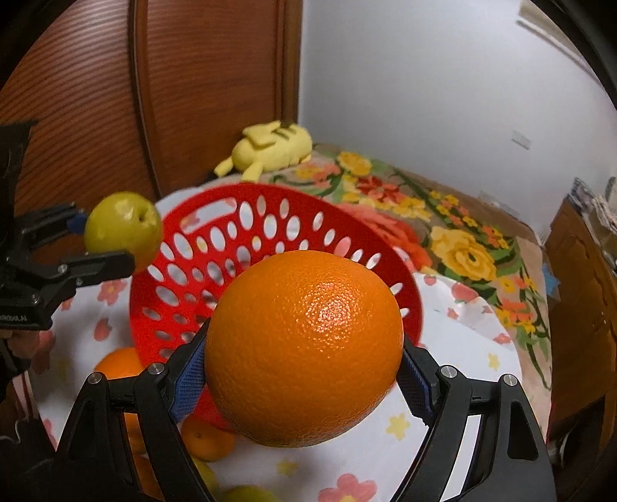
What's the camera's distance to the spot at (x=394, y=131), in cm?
166.2
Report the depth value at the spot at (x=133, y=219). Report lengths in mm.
119
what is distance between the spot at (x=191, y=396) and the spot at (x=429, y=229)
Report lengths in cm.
95.7
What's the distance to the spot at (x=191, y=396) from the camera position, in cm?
6.8
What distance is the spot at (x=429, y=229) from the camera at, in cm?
84.3
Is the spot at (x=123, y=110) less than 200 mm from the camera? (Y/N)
N
